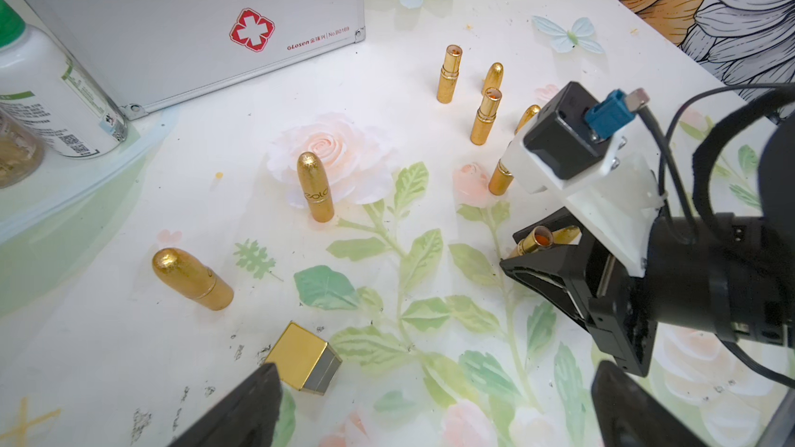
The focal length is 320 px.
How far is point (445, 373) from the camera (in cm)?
23.3
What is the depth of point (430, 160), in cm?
32.8
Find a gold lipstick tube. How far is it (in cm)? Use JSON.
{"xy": [455, 52], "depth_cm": 33.3}
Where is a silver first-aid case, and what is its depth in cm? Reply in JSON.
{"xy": [177, 11], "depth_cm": 26.0}
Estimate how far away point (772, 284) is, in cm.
13.6
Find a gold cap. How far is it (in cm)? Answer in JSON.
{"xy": [181, 271], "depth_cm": 17.9}
